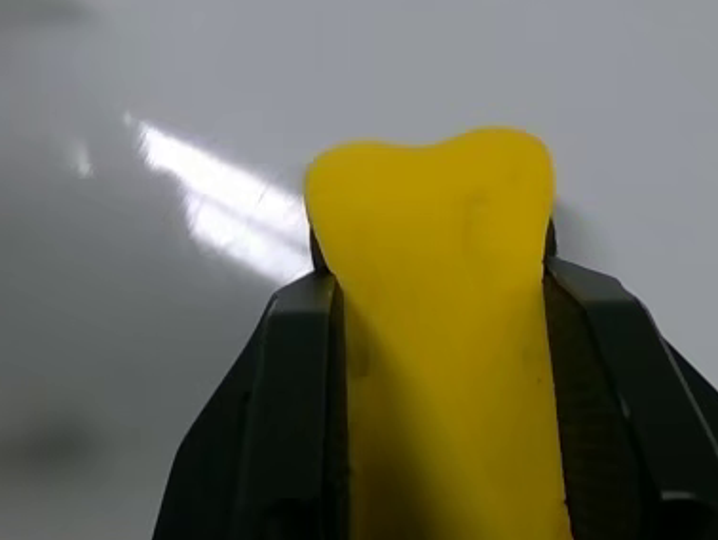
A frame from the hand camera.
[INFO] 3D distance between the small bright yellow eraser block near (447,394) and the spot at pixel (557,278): 19 millimetres
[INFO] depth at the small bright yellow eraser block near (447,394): 90 millimetres
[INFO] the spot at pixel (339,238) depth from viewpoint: 99 millimetres
